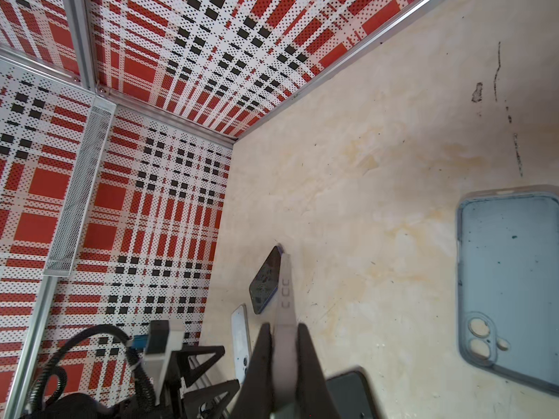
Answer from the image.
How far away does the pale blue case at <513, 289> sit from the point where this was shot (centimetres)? 21.2 cm
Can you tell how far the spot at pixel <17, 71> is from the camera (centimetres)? 60.6 cm
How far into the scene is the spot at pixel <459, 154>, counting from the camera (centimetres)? 26.6 cm
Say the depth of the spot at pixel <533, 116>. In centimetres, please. 22.2 cm
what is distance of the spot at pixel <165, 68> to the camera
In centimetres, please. 59.8 cm
